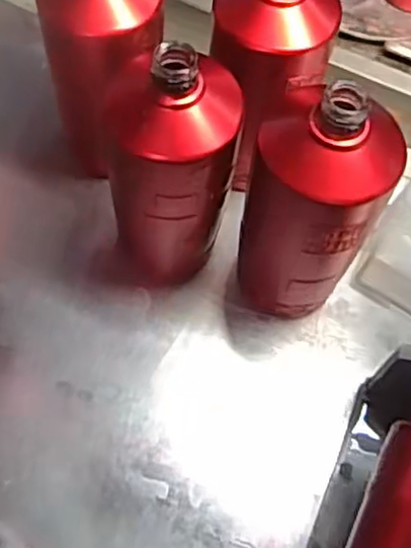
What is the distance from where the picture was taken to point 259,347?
0.522 meters

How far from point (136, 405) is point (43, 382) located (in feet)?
0.222

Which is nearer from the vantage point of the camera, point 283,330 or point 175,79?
point 175,79

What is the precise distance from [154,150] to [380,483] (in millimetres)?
217

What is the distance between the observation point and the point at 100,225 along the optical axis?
550 millimetres

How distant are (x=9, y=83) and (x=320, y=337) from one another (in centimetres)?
40.7

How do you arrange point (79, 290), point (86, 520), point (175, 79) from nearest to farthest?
1. point (175, 79)
2. point (86, 520)
3. point (79, 290)

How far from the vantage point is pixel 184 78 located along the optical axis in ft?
1.179

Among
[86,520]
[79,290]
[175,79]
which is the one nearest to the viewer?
[175,79]

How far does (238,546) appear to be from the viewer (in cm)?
46.5

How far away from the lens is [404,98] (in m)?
0.575

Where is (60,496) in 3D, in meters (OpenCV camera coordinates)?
(-0.095, 0.141, 0.468)

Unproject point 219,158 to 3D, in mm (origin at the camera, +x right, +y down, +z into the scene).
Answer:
(8, -70, 406)

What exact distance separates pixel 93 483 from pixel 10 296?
147 millimetres

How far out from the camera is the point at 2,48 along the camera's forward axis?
66.3 centimetres

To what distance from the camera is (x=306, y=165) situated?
0.379 meters

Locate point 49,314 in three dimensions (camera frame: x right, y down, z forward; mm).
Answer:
(-116, 28, 512)

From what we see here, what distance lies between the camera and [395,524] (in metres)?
0.379

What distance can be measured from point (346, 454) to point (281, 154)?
0.700 feet

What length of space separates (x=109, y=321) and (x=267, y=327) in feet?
0.385

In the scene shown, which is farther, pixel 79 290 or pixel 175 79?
pixel 79 290

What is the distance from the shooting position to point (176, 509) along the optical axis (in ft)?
1.544
